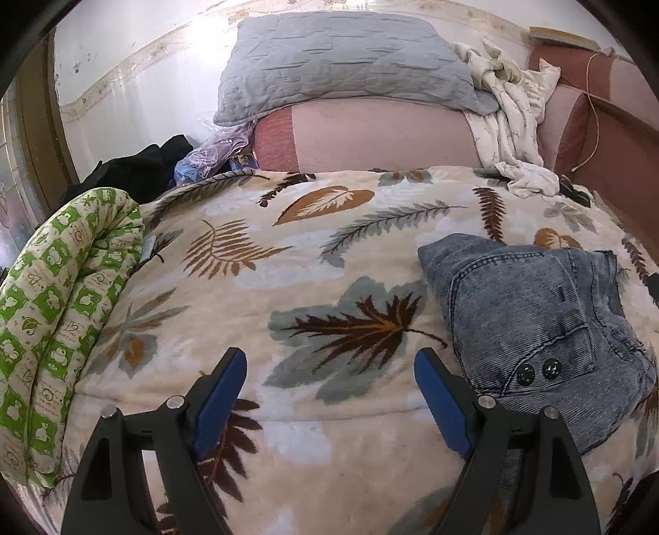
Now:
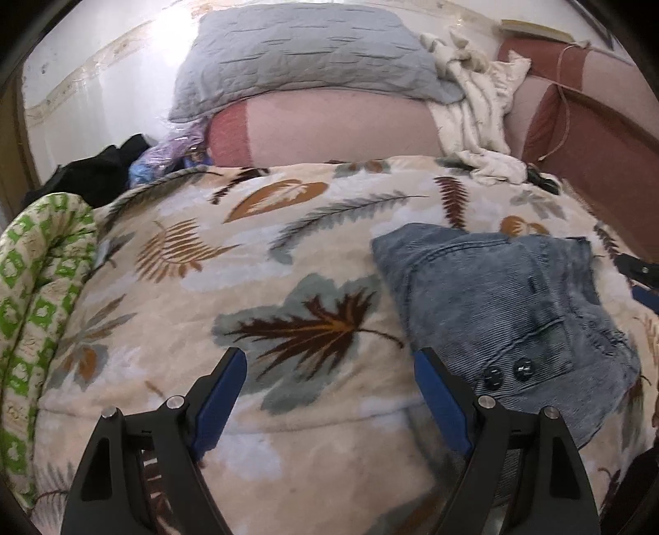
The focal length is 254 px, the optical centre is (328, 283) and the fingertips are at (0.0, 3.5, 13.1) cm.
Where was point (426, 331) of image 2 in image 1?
[469, 332]
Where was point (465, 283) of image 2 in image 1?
[504, 290]
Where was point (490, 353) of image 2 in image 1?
[524, 353]
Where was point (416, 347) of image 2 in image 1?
[459, 346]
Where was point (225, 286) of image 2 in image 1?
[279, 285]
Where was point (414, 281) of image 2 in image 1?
[459, 287]
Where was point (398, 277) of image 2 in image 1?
[444, 283]
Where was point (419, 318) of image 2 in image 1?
[462, 320]
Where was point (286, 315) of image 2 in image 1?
[341, 314]
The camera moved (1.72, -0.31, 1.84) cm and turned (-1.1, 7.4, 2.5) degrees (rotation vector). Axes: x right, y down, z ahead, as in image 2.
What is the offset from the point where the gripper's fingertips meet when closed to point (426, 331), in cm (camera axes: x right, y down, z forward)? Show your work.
Match in image 1: (469, 332)
Lens distortion: too large to triangulate
Depth by eye ≈ 15.2 cm
Right of the camera ≈ 6.3 cm
Down from the camera ≈ 3.1 cm
From the fingertips = (right, down, depth) - fingertips = (6.3, 3.1, 15.2) - (0.0, 3.5, 13.1) = (6.3, -0.4, 2.1) cm
Between the fingers? no
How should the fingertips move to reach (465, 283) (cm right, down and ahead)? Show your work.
Match in image 1: (504, 290)
Lens distortion: too large to triangulate
Depth by eye ≈ 14.7 cm
Right of the camera ≈ 8.9 cm
Down from the camera ≈ 0.0 cm
From the fingertips = (right, down, depth) - fingertips = (8.9, 0.0, 14.7) - (0.0, 3.5, 13.1) = (8.9, -3.5, 1.6) cm
Between the fingers? no
